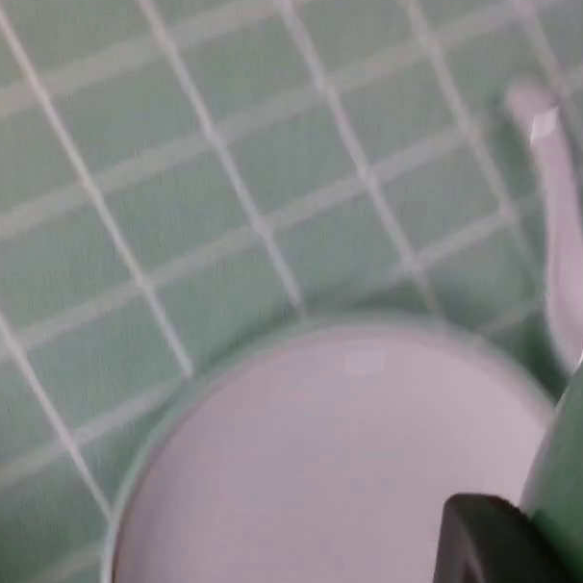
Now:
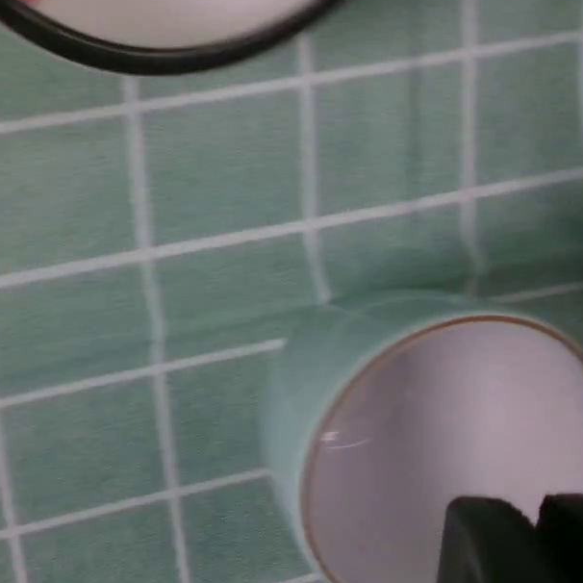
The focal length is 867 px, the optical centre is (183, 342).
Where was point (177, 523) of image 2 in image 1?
out of view
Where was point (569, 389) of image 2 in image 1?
out of view
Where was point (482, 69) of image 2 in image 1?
out of view
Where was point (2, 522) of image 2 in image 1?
out of view
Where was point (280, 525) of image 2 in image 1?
out of view
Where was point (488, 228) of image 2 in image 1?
out of view
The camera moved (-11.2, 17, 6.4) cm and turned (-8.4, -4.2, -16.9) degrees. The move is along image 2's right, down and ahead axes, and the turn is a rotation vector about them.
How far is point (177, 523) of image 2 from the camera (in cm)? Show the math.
Same point in image 1: out of view, so can't triangulate
Estimated depth ≈ 26.6 cm
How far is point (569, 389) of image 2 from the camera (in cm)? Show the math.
Same point in image 1: out of view, so can't triangulate
Estimated depth ≈ 28.4 cm
